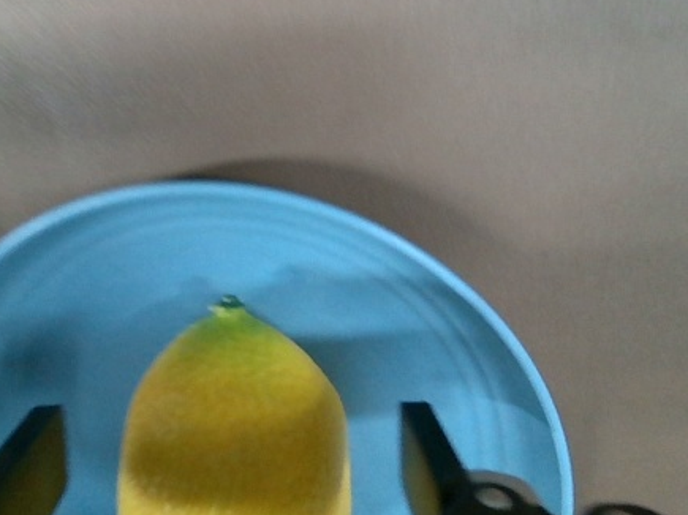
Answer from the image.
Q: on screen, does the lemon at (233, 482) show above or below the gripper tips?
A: Below.
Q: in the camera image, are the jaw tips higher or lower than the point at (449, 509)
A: Higher.
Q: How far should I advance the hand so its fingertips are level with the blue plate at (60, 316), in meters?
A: 0.030m.
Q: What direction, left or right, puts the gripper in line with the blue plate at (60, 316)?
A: Left.
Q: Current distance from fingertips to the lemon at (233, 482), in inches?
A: 0.9in.
